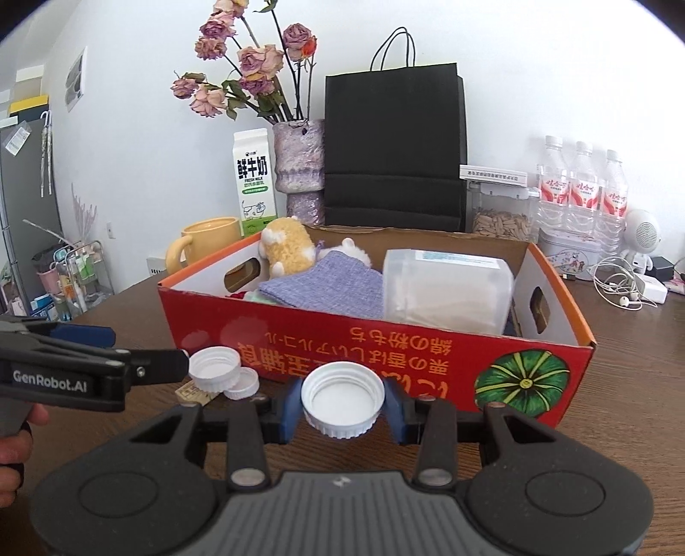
The camera is separated from the spot at (x=96, y=341) by 19.3 cm.
How much farther the spot at (x=390, y=456) is than the spot at (x=176, y=450) from the camera: 11.4 cm.
Judging by eye, the spot at (x=413, y=162) is 48.1 cm from the camera.
The z-distance from the camera to the spot at (x=245, y=184) is 57.5 cm.
From the viewpoint of this photo, the spot at (x=161, y=327) is 32.6 cm away.
